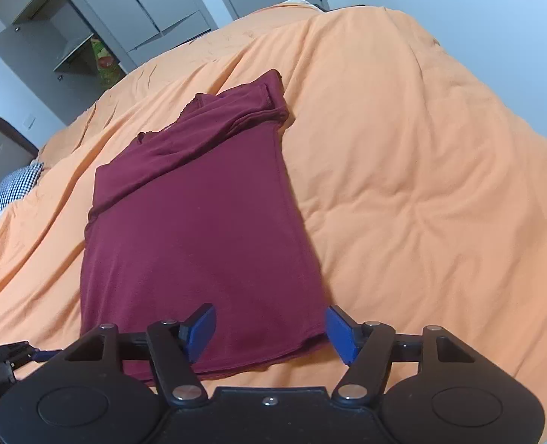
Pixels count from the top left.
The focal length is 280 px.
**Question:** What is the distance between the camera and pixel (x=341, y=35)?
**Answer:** 0.492 meters.

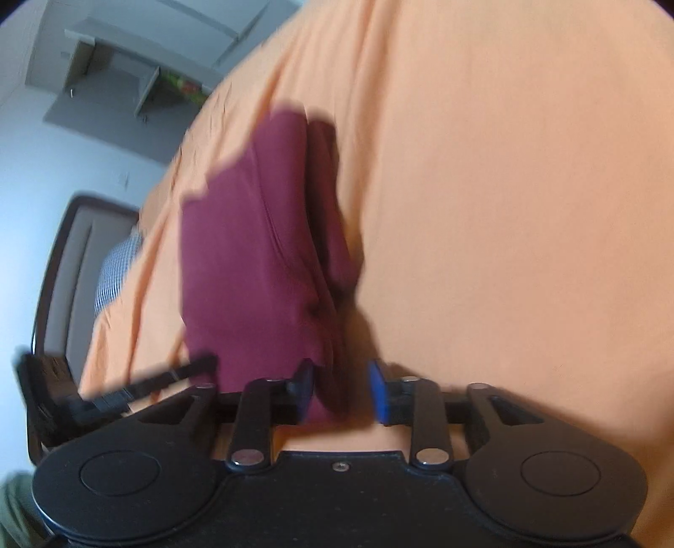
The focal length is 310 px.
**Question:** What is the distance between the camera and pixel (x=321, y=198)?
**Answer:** 0.186 meters.

